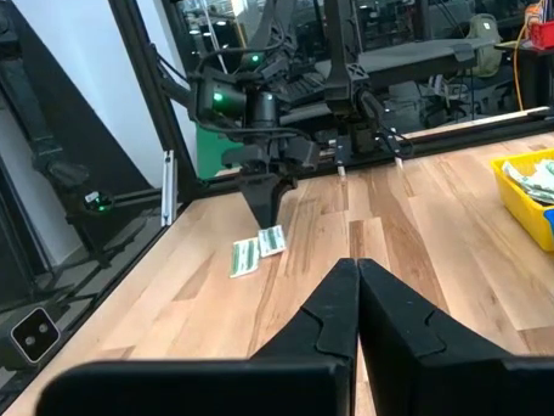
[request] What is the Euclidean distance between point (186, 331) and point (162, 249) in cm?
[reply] Looks like 23.6 cm.
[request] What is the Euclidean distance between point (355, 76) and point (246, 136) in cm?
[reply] Looks like 24.9 cm.
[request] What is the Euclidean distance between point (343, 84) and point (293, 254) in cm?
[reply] Looks like 33.0 cm.
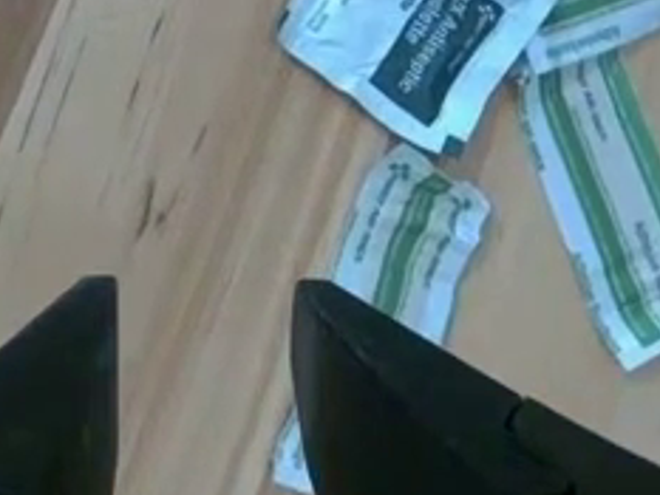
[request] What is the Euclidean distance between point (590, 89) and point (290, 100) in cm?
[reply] Looks like 8.4 cm.
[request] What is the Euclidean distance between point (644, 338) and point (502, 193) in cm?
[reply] Looks like 5.5 cm.
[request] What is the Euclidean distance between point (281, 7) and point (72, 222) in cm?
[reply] Looks like 7.2 cm.
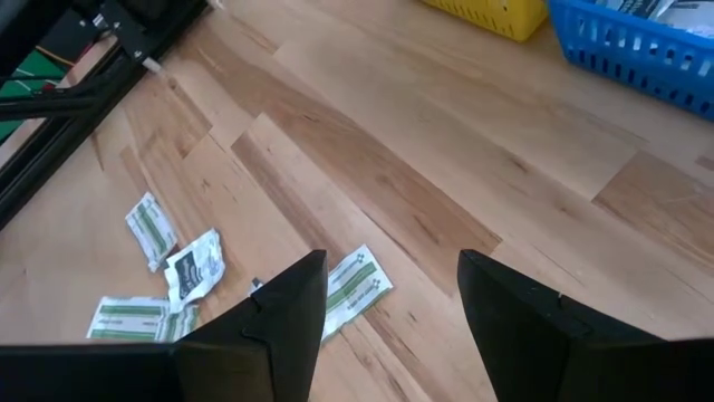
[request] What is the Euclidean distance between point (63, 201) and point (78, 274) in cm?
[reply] Looks like 11.9 cm.
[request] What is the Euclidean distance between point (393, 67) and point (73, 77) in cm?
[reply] Looks like 52.7 cm.
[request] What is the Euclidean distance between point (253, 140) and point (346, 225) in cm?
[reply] Looks like 13.1 cm.
